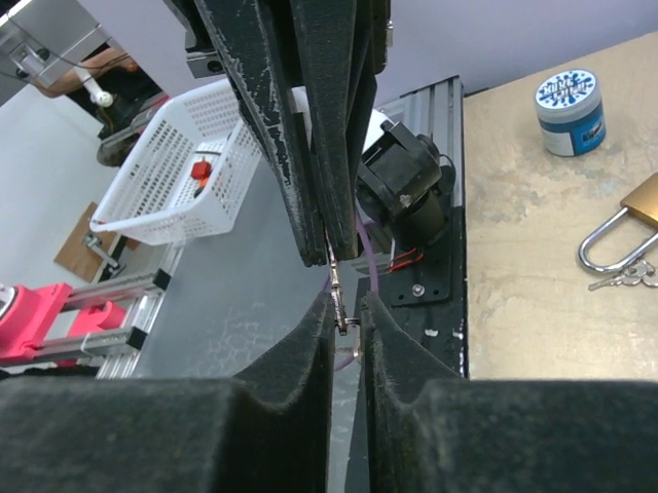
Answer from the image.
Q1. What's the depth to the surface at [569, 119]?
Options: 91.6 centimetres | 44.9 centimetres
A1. 44.9 centimetres

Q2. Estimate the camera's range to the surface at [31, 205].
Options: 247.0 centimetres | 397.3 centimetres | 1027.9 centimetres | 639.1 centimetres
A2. 247.0 centimetres

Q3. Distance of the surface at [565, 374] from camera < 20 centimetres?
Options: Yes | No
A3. No

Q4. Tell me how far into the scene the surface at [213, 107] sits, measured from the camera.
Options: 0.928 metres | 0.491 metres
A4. 0.928 metres

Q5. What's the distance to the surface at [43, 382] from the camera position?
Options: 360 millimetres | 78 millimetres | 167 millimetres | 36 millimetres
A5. 36 millimetres

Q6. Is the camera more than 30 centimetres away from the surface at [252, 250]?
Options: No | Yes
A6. Yes

